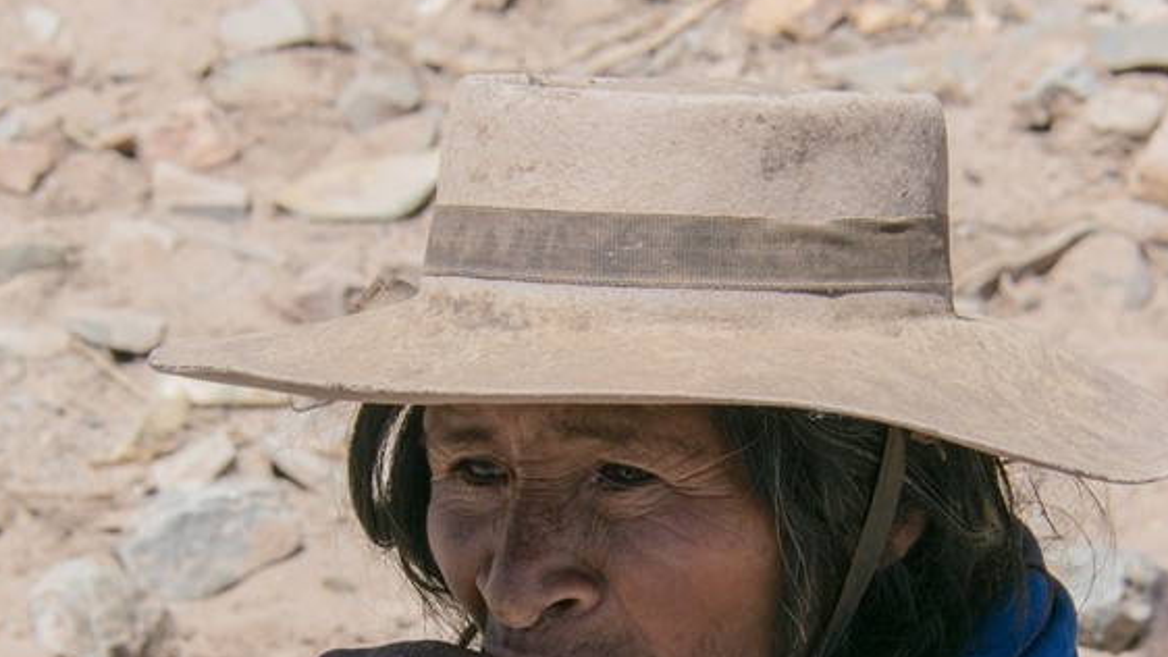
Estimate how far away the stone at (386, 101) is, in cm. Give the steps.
Opposite edges: (336, 109), (420, 80)
Real size ≈ 30.5 cm
Size in pixels = sqrt((420 - 336)^2 + (109 - 80)^2) = 89 px
Focal length ≈ 1990 px
Distance from the camera = focal length * real size / size in pixels = 1990 * 30.5 / 89 = 682.0 cm
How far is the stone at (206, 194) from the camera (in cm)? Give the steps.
Opposite edges: (150, 183), (250, 210)
Real size ≈ 33.7 cm
Size in pixels = sqrt((250 - 150)^2 + (210 - 183)^2) = 104 px
Distance from the camera = focal length * real size / size in pixels = 1990 * 33.7 / 104 = 644.8 cm
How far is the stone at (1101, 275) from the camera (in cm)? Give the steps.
Opposite edges: (1047, 274), (1154, 274)
Real size ≈ 33.1 cm
Size in pixels = 1154 - 1047 = 107 px
Distance from the camera = focal length * real size / size in pixels = 1990 * 33.1 / 107 = 615.6 cm
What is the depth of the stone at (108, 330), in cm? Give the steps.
Opposite edges: (63, 320), (163, 340)
Real size ≈ 29.5 cm
Size in pixels = sqrt((163 - 63)^2 + (340 - 320)^2) = 102 px
Distance from the camera = focal length * real size / size in pixels = 1990 * 29.5 / 102 = 575.5 cm
